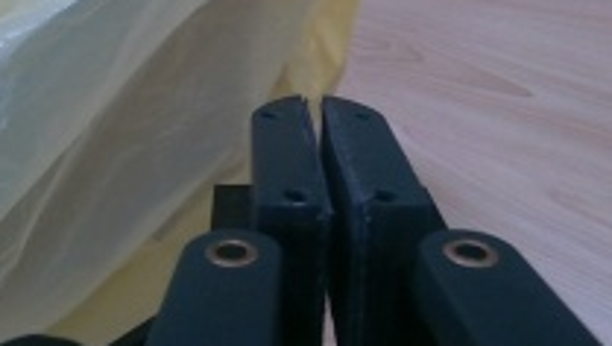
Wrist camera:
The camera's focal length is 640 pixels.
The depth of point (x=557, y=265) is 0.333 metres.
When point (x=367, y=194) and point (x=437, y=165) are compared by camera distance, the farther is point (x=437, y=165).
The depth of point (x=516, y=148) minus the depth of point (x=215, y=247) comes out to 0.291 metres.
Of the two, point (x=525, y=115) and point (x=265, y=209), the one nearest the camera is point (x=265, y=209).
Taking depth into account, point (x=437, y=165) and point (x=525, y=115) are 0.058 metres apart.
